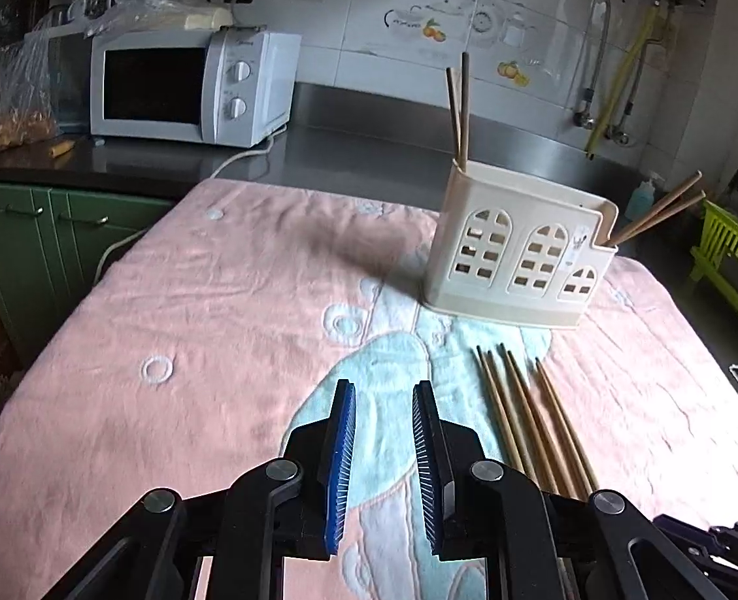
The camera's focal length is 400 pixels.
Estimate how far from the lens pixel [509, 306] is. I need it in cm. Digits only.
40.1
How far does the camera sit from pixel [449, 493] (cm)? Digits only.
7.6
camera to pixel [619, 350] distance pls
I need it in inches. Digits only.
16.1
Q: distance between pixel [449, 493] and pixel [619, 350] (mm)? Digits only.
434
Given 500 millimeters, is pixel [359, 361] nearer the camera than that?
yes
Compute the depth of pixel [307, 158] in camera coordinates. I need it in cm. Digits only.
78.0
